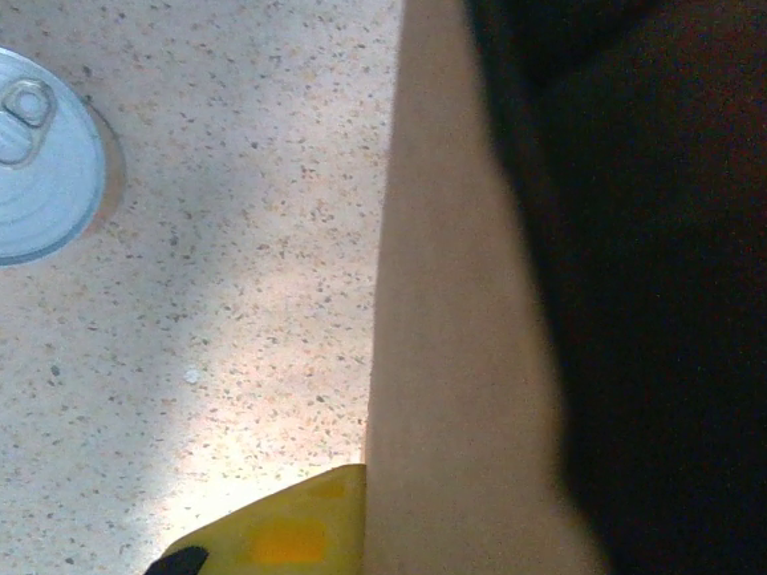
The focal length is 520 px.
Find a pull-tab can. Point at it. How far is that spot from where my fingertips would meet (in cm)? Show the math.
Where the fingertips would meet: at (375, 491), depth ≈ 9.3 cm
Pull-tab can: at (11, 158), depth ≈ 17.9 cm
Ahead = object depth − fingertip depth = 17.9 − 9.3 = 8.6 cm
Right of the fingertips ≈ -12.6 cm
Down from the fingertips ≈ -8.4 cm
Total distance = √(ahead² + right² + down²) = √(8.6² + (-12.6)² + (-8.4)²) = 17.4 cm
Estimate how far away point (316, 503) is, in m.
0.074
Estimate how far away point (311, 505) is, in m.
0.074
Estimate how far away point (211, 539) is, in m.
0.065
